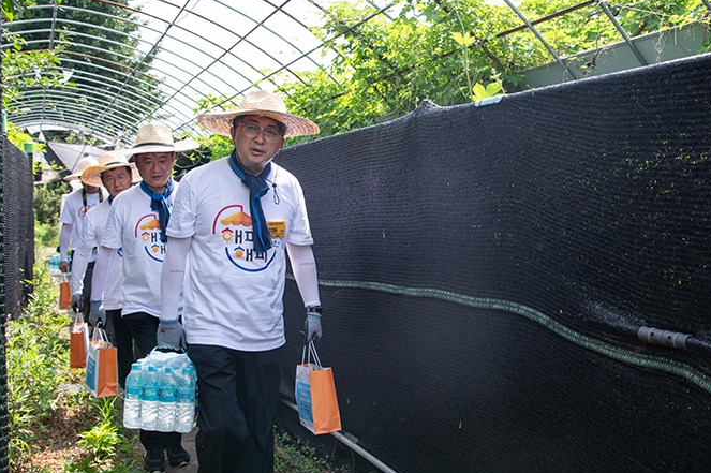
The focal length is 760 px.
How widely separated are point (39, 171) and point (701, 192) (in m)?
20.5

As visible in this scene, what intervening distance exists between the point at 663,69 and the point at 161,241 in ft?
11.5

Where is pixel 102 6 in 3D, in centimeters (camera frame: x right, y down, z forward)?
(-1101, -999, 3259)

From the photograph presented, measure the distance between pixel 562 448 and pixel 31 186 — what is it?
11.7m

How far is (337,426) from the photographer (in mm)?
3435

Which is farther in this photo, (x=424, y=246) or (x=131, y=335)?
(x=131, y=335)

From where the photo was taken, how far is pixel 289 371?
17.0 feet

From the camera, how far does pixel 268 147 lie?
3.73m

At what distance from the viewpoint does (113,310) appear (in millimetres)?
5106

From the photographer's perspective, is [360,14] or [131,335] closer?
[131,335]

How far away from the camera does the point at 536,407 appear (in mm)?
2507

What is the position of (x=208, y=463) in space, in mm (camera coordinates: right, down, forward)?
(-680, 1052, 3508)

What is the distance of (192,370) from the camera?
3.39 metres

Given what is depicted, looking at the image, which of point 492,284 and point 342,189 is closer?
point 492,284

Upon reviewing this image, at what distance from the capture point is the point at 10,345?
21.7ft

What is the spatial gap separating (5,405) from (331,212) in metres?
2.71

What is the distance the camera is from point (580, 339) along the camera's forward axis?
7.37 ft

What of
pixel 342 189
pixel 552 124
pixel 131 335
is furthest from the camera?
pixel 131 335

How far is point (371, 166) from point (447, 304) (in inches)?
40.5

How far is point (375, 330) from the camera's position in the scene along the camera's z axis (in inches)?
149

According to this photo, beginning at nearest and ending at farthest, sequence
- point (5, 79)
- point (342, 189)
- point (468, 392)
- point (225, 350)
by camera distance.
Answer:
point (468, 392) → point (225, 350) → point (342, 189) → point (5, 79)

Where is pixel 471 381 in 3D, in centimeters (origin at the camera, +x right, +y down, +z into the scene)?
(45, 56, 294)

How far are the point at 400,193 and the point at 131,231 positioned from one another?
205 cm
